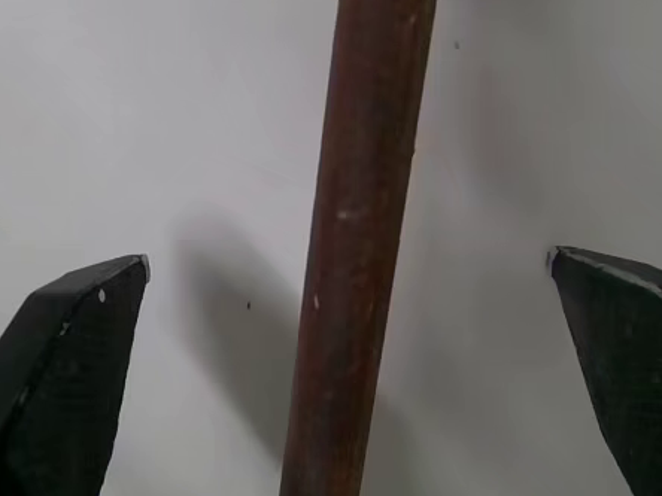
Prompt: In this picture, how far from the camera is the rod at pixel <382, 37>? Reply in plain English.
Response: About 72mm.

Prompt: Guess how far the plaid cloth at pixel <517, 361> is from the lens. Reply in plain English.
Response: I don't see the plaid cloth anywhere in the frame.

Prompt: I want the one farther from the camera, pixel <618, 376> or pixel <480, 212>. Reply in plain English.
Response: Pixel <480, 212>, I'd say.

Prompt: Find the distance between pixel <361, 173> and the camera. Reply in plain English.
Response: Depth: 76mm.

